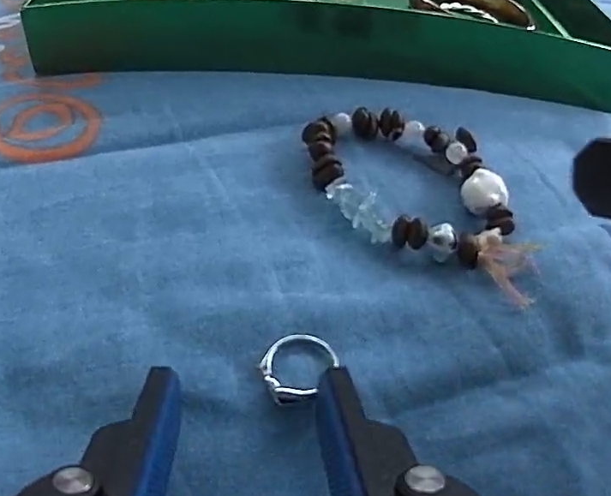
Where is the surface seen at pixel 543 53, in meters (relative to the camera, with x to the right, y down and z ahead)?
(0.110, -0.087, 0.210)

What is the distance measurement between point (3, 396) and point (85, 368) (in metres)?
0.025

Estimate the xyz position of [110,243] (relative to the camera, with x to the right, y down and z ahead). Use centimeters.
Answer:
(-6.0, -0.1, 15.5)

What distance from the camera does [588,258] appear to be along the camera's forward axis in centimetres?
16.4

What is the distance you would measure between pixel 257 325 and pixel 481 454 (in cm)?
7.0

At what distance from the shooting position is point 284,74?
0.219m

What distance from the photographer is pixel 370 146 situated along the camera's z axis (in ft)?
0.622

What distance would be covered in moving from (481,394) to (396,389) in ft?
0.079

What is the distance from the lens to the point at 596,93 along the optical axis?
0.735 feet

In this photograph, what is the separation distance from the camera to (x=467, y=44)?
0.683ft

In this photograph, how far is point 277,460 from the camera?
121 mm

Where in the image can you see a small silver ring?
(294, 373)

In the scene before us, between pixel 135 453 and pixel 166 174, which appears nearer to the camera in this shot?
pixel 135 453

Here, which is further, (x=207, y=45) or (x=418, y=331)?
(x=207, y=45)

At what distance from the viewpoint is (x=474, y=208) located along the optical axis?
16.9 centimetres

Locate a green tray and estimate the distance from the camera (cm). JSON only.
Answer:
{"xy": [326, 56], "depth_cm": 21.3}

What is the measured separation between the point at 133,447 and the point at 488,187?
134 mm

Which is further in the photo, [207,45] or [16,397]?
[207,45]

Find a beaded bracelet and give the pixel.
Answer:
(408,188)

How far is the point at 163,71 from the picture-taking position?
0.705ft
